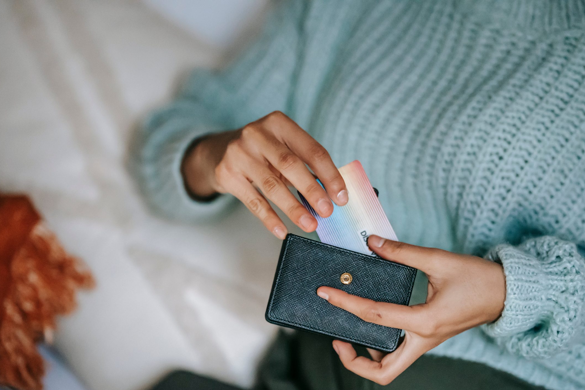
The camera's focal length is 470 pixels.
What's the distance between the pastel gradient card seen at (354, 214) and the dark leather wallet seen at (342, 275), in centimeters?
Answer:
Roughly 4.6 cm in a straight line.
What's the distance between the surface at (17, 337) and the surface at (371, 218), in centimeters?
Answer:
Roughly 39.6 cm in a straight line.
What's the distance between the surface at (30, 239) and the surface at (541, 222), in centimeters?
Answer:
Roughly 52.6 cm in a straight line.
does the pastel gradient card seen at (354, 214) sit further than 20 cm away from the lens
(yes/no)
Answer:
Yes.
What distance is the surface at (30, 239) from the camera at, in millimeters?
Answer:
About 505 mm from the camera.
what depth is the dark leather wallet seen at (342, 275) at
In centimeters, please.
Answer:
The camera is 35.0 cm from the dark leather wallet seen at (342, 275).
